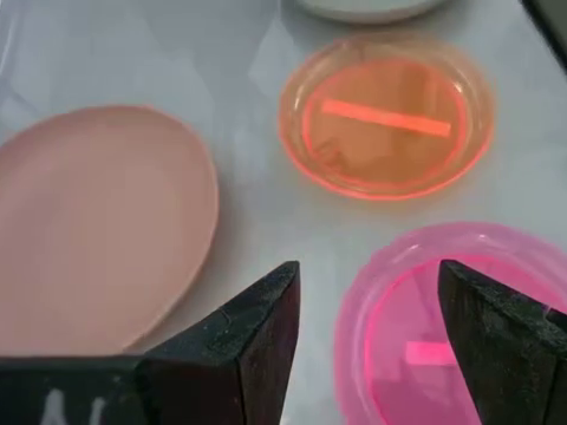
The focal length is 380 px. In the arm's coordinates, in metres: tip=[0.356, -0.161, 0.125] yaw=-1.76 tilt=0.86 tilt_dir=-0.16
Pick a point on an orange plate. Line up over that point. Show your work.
Orange plate: at (386, 108)
Going straight down, the gripper lands at: (361, 358)
Error right in the image ~ 0.026 m
Error up in the image ~ 0.185 m
Image right, in the arm's axes = (cos(yaw), sin(yaw)) = (cos(-1.76), sin(-1.76)) = (-0.188, -0.982)
Image up, in the arm's axes = (-sin(yaw), cos(yaw)) = (0.982, -0.188)
Move = error right * image right + error up * image up = 0.026 * (-0.188, -0.982) + 0.185 * (0.982, -0.188) = (0.177, -0.060) m
New position = tip + move = (0.356, -0.161) + (0.177, -0.060) = (0.533, -0.221) m
Distance to move = sqrt(0.177**2 + (-0.060)**2) = 0.187 m
Lined up to begin with (within 0.02 m)? 0.187 >= 0.02, so no
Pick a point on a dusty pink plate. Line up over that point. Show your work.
Dusty pink plate: at (88, 201)
Going straight down, the gripper lands at: (361, 358)
Error right in the image ~ -0.200 m
Error up in the image ~ 0.112 m
Image right, in the arm's axes = (cos(yaw), sin(yaw)) = (cos(-1.76), sin(-1.76)) = (-0.188, -0.982)
Image up, in the arm's axes = (-sin(yaw), cos(yaw)) = (0.982, -0.188)
Move = error right * image right + error up * image up = -0.200 * (-0.188, -0.982) + 0.112 * (0.982, -0.188) = (0.148, 0.175) m
New position = tip + move = (0.356, -0.161) + (0.148, 0.175) = (0.504, 0.014) m
Distance to move = sqrt(0.148**2 + 0.175**2) = 0.229 m
Lined up to begin with (within 0.02 m)? 0.229 >= 0.02, so no
